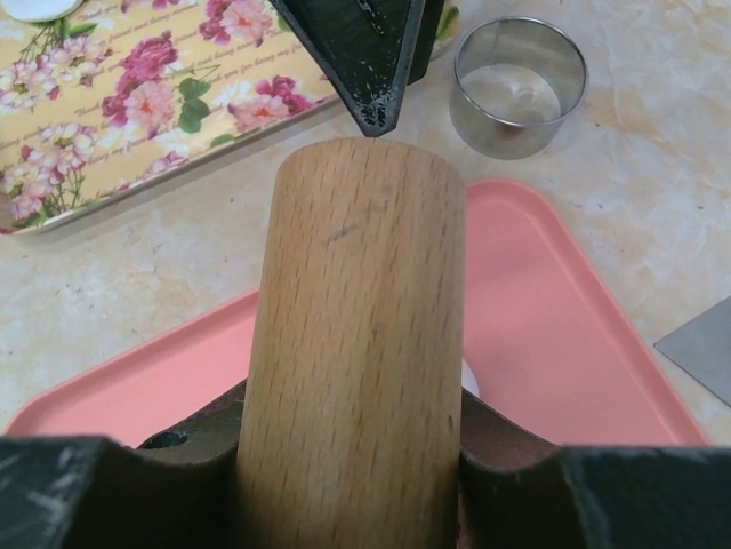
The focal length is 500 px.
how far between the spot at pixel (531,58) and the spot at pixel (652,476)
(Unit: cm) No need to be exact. 31 centimeters
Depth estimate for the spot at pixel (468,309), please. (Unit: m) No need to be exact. 0.26 meters
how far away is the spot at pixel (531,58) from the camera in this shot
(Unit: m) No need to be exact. 0.29 meters
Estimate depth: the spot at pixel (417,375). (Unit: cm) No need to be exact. 7 centimeters
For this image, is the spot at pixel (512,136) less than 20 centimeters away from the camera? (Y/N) N
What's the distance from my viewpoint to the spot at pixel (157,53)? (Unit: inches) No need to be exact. 12 inches
